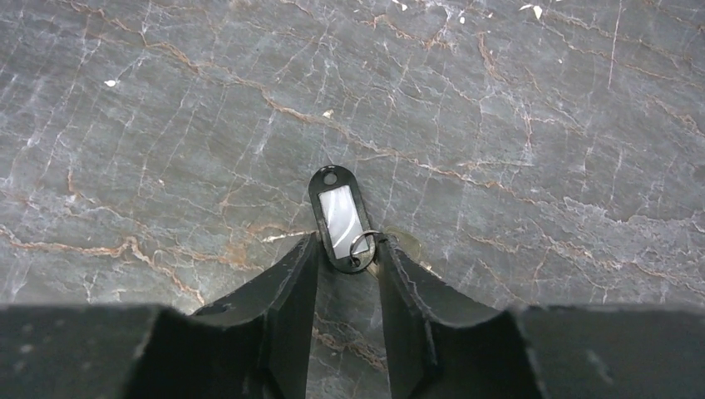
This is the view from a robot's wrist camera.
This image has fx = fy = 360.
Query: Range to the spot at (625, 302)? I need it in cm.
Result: 15.4cm.
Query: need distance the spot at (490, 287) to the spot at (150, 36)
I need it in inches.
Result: 7.9in.
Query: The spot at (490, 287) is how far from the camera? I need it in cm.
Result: 15.4cm.
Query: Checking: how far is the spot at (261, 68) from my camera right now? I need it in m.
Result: 0.176m.
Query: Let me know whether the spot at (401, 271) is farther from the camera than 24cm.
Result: No.
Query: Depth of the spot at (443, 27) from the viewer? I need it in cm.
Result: 18.6cm.
